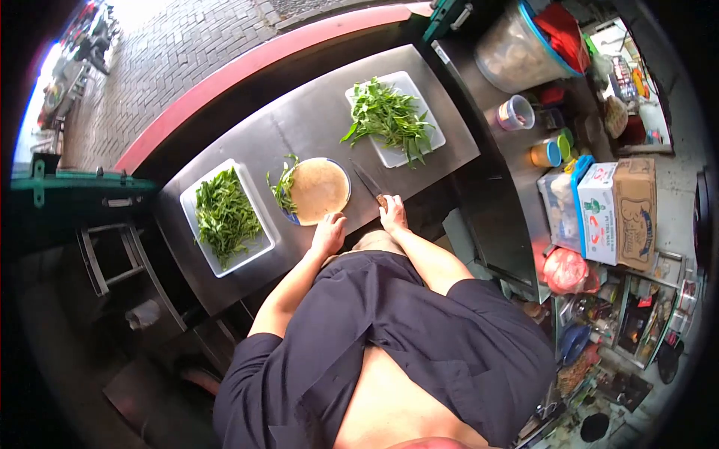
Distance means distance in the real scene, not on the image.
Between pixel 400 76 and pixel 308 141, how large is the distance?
0.454m

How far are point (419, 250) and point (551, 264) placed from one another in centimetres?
96.5

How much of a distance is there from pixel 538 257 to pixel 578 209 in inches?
14.81

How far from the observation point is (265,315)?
0.412m

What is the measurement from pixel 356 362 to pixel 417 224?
1.634 metres

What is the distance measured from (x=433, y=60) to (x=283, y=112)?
0.680 m

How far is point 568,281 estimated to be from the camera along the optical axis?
79.0cm

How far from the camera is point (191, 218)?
68.7cm

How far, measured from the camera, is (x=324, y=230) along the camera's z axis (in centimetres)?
71.2

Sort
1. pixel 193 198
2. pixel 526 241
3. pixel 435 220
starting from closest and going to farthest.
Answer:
pixel 193 198
pixel 526 241
pixel 435 220

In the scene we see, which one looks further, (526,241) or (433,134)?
(526,241)

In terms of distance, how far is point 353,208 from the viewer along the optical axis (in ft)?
2.796

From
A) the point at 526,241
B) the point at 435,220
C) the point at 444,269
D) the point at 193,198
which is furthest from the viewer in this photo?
the point at 435,220

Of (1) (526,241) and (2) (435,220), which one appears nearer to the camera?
(1) (526,241)

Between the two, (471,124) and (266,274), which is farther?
(471,124)

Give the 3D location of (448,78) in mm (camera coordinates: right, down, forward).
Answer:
(378, -631, 804)

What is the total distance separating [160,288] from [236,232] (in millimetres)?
460

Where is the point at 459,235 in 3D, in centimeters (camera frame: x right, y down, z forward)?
(80.3, 9.9, 176.8)

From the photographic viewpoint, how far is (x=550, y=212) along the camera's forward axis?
85.9 cm

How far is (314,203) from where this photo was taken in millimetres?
792

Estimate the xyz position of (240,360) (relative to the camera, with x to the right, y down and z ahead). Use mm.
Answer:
(-184, 209, 269)

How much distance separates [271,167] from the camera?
2.538 feet

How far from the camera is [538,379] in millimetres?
147
